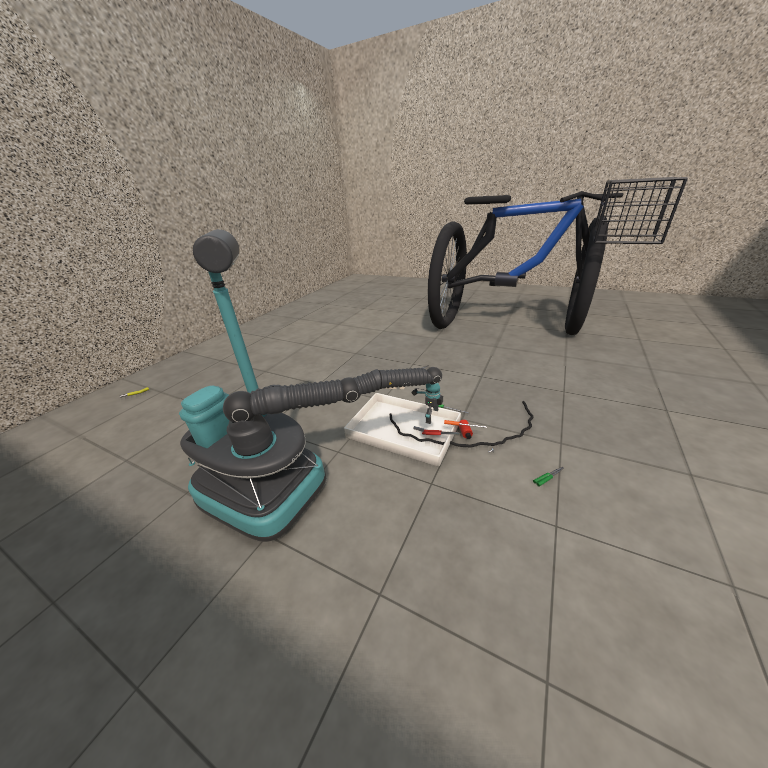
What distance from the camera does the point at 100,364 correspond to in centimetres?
239.6

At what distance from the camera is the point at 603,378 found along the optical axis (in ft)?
7.017

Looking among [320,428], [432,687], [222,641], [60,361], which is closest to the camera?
[432,687]

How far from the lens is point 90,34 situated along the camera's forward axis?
201.5 cm

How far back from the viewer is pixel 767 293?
3155 millimetres

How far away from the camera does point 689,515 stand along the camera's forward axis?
1.267m

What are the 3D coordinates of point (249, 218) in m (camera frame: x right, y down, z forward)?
(-1.389, -1.709, 3.281)

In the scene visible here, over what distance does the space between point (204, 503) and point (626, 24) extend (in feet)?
15.703

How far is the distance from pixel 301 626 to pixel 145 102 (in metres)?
3.465

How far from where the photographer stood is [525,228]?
3.799 m

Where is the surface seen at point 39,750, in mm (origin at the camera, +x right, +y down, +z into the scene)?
(-891, 948, 821)

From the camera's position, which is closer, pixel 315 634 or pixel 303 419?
pixel 315 634

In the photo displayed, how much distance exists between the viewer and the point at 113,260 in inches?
92.27

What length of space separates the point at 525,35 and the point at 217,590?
4885mm

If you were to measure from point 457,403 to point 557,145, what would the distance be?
3217 mm

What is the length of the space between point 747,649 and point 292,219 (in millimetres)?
4510

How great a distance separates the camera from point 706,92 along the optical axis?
8.934 feet

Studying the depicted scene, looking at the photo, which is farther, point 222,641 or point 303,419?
point 303,419

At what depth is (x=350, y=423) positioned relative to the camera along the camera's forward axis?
1786 mm

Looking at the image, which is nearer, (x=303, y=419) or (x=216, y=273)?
(x=216, y=273)

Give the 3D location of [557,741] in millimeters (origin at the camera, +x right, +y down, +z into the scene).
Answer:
(428, 881, 783)

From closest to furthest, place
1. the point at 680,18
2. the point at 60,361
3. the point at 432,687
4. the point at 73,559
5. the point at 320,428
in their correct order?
the point at 432,687
the point at 73,559
the point at 320,428
the point at 60,361
the point at 680,18

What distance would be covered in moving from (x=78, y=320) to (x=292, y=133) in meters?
2.925
